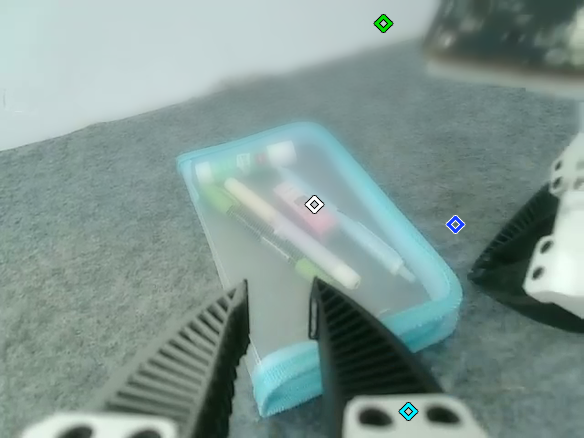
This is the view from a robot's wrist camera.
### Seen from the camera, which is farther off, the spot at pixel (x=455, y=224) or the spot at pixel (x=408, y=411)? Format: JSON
{"estimate": "spot at pixel (x=455, y=224)"}

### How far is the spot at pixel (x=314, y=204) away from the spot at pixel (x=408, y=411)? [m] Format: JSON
{"estimate_m": 0.208}

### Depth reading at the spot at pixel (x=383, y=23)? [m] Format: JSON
{"estimate_m": 0.429}

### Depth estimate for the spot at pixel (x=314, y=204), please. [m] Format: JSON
{"estimate_m": 0.276}

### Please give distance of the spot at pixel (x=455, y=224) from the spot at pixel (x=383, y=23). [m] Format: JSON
{"estimate_m": 0.276}

